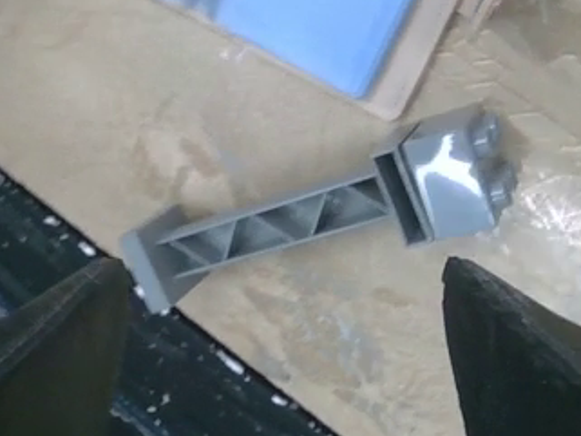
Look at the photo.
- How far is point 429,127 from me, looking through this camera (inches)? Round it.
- ~8 inches
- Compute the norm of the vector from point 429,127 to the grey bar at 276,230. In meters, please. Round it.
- ~0.06 meters
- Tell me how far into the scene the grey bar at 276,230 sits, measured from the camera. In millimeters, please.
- ~246 millimeters
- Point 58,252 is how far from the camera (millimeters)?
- ~318 millimeters
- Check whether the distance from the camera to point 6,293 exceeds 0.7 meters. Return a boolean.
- false
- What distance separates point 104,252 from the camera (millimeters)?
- ~311 millimeters
